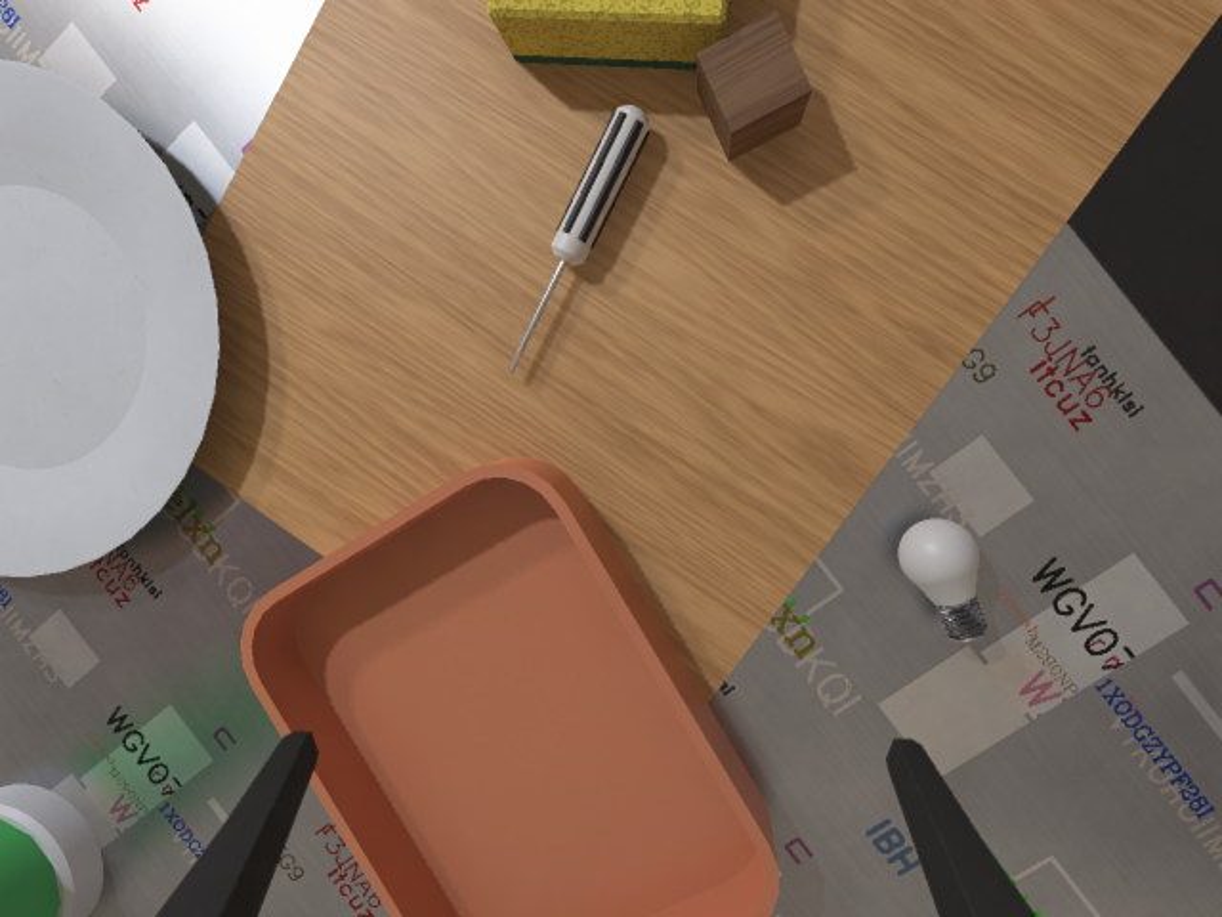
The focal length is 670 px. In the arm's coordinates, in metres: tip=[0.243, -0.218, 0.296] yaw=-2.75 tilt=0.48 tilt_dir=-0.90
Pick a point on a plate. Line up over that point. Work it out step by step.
Plate: pixel (92, 327)
Spot straight below the gripper: (669, 515)
Error right in the picture ≈ -0.294 m
Error up in the picture ≈ 0.085 m
Picture right, in the arm's axes = (cos(yaw), sin(yaw)) = (cos(-2.75), sin(-2.75)) = (-0.924, -0.382)
Picture up, in the arm's axes = (-sin(yaw), cos(yaw)) = (0.382, -0.924)
Move = error right × picture right + error up × picture up = -0.294 × (-0.924, -0.382) + 0.085 × (0.382, -0.924) = (0.304, 0.034) m
Target = tip + move = (0.243, -0.218) + (0.304, 0.034) = (0.547, -0.184) m
Distance to move = √(0.304² + 0.034²) = 0.306 m
Lined up before the move (within 0.02 m)? 0.306 ≥ 0.02, so no
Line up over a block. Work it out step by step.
Block: pixel (753, 86)
Spot straight below the gripper: (669, 515)
Error right in the picture ≈ 0.030 m
Error up in the picture ≈ 0.175 m
Picture right, in the arm's axes = (cos(yaw), sin(yaw)) = (cos(-2.75), sin(-2.75)) = (-0.924, -0.382)
Picture up, in the arm's axes = (-sin(yaw), cos(yaw)) = (0.382, -0.924)
Move = error right × picture right + error up × picture up = 0.030 × (-0.924, -0.382) + 0.175 × (0.382, -0.924) = (0.039, -0.173) m
Target = tip + move = (0.243, -0.218) + (0.039, -0.173) = (0.282, -0.391) m
Distance to move = √(0.039² + (-0.173)²) = 0.177 m
Lined up before the move (within 0.02 m)? 0.177 ≥ 0.02, so no
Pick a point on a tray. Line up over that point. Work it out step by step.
Tray: pixel (508, 717)
Spot straight below the gripper: (669, 515)
Error right in the picture ≈ -0.075 m
Error up in the picture ≈ -0.103 m
Picture right, in the arm's axes = (cos(yaw), sin(yaw)) = (cos(-2.75), sin(-2.75)) = (-0.924, -0.382)
Picture up, in the arm's axes = (-sin(yaw), cos(yaw)) = (0.382, -0.924)
Move = error right × picture right + error up × picture up = -0.075 × (-0.924, -0.382) + (-0.103) × (0.382, -0.924) = (0.030, 0.124) m
Target = tip + move = (0.243, -0.218) + (0.030, 0.124) = (0.273, -0.094) m
Distance to move = √(0.030² + 0.124²) = 0.128 m
Lined up before the move (within 0.02 m)? 0.128 ≥ 0.02, so no
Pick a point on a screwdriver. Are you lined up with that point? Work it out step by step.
Screwdriver: pixel (594, 199)
Spot straight below the gripper: (669, 515)
Error right in the picture ≈ -0.035 m
Error up in the picture ≈ 0.139 m
Picture right, in the arm's axes = (cos(yaw), sin(yaw)) = (cos(-2.75), sin(-2.75)) = (-0.924, -0.382)
Picture up, in the arm's axes = (-sin(yaw), cos(yaw)) = (0.382, -0.924)
Move = error right × picture right + error up × picture up = -0.035 × (-0.924, -0.382) + 0.139 × (0.382, -0.924) = (0.085, -0.115) m
Target = tip + move = (0.243, -0.218) + (0.085, -0.115) = (0.328, -0.333) m
Distance to move = √(0.085² + (-0.115)²) = 0.143 m
Lined up (within 0.02 m)? 0.143 ≥ 0.02, so no
